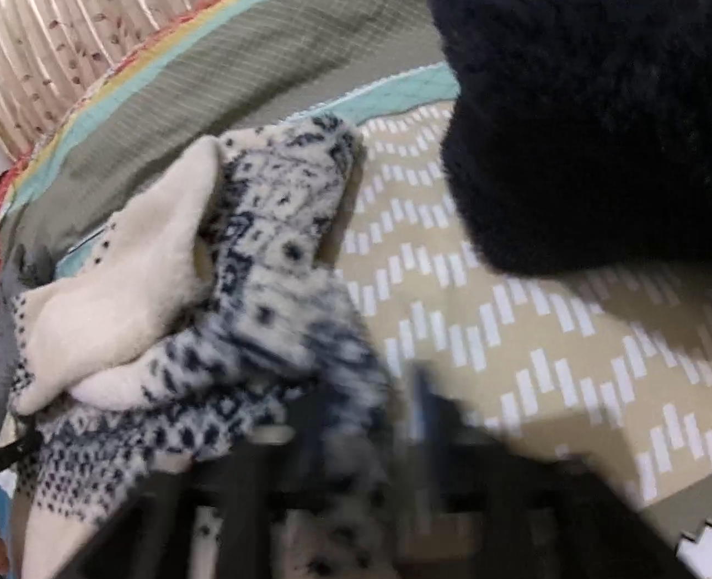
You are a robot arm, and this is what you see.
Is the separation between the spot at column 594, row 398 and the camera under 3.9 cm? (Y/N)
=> N
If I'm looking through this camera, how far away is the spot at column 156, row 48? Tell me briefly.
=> 40.9 cm, roughly.
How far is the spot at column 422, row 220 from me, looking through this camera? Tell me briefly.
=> About 15.6 cm from the camera.
